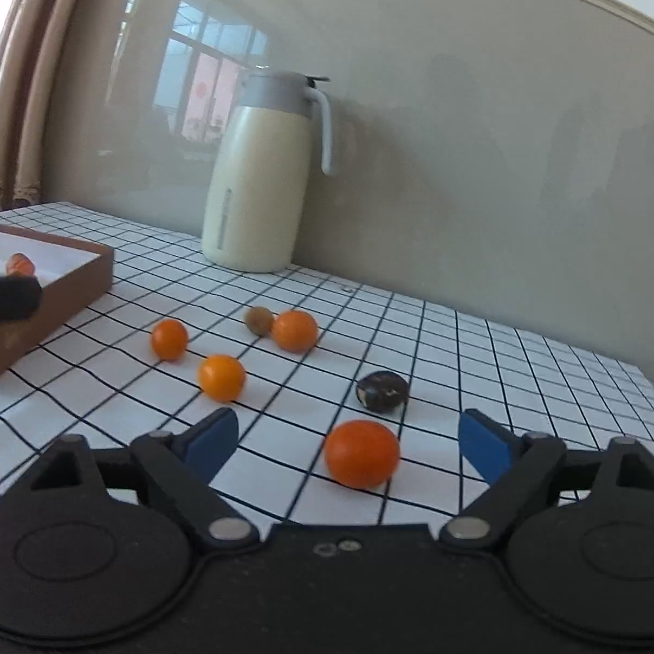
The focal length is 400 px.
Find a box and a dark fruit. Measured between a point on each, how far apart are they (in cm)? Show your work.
Box: pixel (57, 297), depth: about 27.6 cm
Dark fruit: pixel (383, 392), depth: about 29.2 cm
Gap in the image plane: about 28.1 cm
Depth gap = 29.2 - 27.6 = 1.6 cm
Total distance = sqrt(gap in the image plane^2 + depth gap^2) = sqrt(28.1^2 + 1.6^2) = 28.1 cm
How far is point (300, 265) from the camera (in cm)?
63.1
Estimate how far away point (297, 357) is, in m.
0.354
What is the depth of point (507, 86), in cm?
48.4
